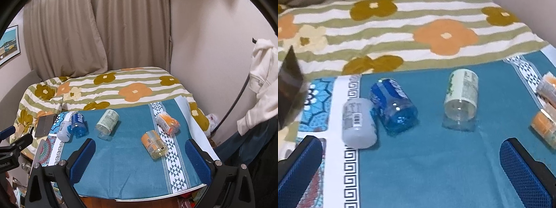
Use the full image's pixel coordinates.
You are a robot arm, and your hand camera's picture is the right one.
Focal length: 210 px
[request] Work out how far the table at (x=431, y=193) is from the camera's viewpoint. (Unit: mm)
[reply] ~302 mm
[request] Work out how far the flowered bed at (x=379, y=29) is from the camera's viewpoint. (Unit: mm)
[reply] ~994 mm
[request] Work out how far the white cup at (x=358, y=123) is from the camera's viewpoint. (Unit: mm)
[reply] ~332 mm
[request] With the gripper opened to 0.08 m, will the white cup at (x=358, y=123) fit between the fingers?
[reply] Yes
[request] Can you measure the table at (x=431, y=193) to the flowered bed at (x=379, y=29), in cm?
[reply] ~83.3 cm
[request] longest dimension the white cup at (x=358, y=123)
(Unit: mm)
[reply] ~93 mm
